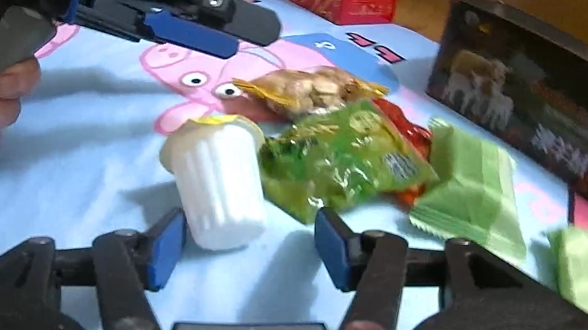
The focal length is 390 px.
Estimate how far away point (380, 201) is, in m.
0.183
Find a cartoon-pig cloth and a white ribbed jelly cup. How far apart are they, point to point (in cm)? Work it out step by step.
Cartoon-pig cloth: pixel (59, 185), depth ~ 17.7 cm
White ribbed jelly cup: pixel (218, 180), depth ~ 13.0 cm
Gap in the image plane ~ 8.5 cm
Depth gap = 17.7 - 13.0 = 4.7 cm
Straight-line distance = sqrt(gap in the image plane**2 + depth gap**2) = sqrt(8.5**2 + 4.7**2) = 9.7 cm
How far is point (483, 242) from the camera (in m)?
0.153
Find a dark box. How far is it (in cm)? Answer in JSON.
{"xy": [557, 107], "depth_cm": 20.4}
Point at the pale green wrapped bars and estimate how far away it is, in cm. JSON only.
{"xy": [473, 190], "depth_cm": 16.1}
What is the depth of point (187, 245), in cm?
15.3
